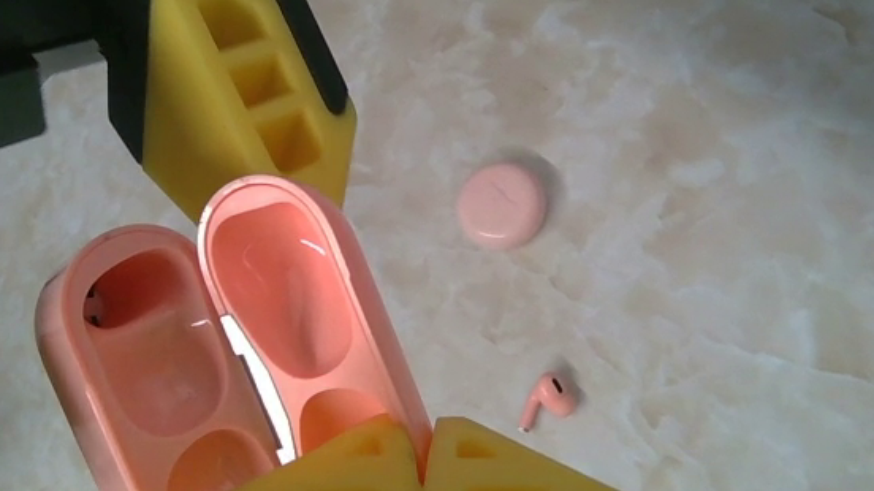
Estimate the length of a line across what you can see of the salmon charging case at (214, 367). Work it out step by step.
Actual size ≈ 4.7 cm
Edge pixels: (72, 424), (380, 302)
Size in pixels = √((380 - 72)² + (424 - 302)²) = 331 px
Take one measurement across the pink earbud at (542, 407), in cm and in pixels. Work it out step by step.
Actual size ≈ 3.3 cm
Edge pixels: (520, 430), (566, 384)
Size in pixels = √((566 - 520)² + (430 - 384)²) = 65 px
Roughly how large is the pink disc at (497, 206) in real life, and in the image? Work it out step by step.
Actual size ≈ 4.7 cm
Edge pixels: (458, 206), (545, 206)
Size in pixels = 545 - 458 = 87 px
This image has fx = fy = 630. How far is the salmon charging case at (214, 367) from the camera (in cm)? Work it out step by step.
Depth = focal length × actual size / size in pixels = 630 × 4.7 / 331 = 8.9 cm
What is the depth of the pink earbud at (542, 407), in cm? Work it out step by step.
Depth = focal length × actual size / size in pixels = 630 × 3.3 / 65 = 32.0 cm
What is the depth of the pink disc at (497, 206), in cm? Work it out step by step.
Depth = focal length × actual size / size in pixels = 630 × 4.7 / 87 = 34.0 cm
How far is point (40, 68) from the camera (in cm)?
12.4
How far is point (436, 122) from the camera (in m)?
0.39
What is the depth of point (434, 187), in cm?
37.4
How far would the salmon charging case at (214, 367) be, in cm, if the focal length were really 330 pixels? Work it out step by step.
Depth = focal length × actual size / size in pixels = 330 × 4.7 / 331 = 4.7 cm
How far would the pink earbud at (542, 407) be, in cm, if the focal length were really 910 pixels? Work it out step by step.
Depth = focal length × actual size / size in pixels = 910 × 3.3 / 65 = 46.2 cm
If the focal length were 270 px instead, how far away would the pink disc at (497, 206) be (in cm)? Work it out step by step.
Depth = focal length × actual size / size in pixels = 270 × 4.7 / 87 = 14.6 cm
